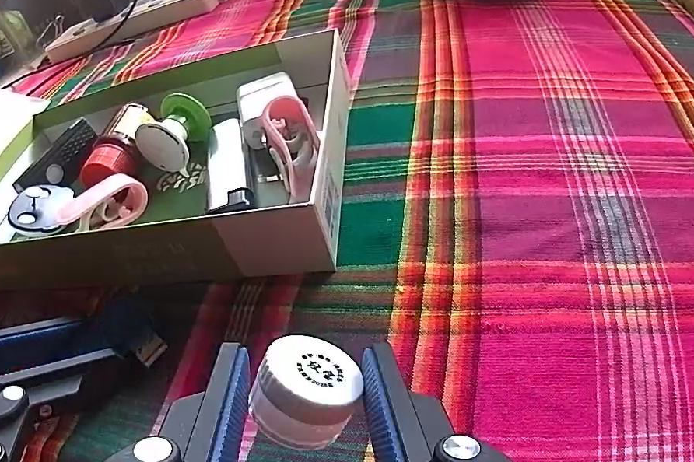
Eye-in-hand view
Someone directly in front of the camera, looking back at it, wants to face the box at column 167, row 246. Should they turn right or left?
right
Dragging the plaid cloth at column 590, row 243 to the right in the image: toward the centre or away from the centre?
away from the centre
